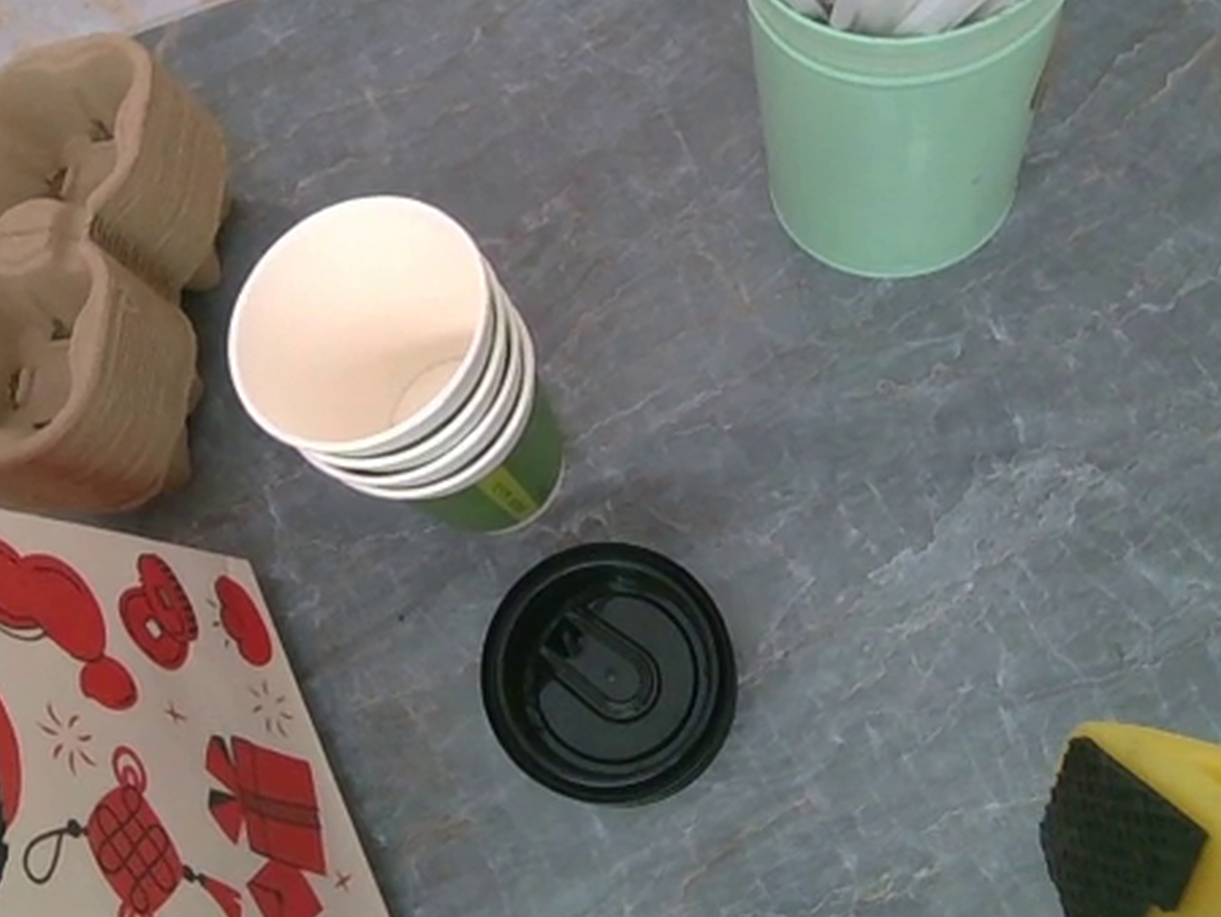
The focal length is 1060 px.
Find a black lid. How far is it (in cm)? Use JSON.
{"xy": [609, 671], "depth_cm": 38.9}
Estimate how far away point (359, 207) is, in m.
0.35
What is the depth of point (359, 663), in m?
0.46
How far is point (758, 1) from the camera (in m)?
0.35
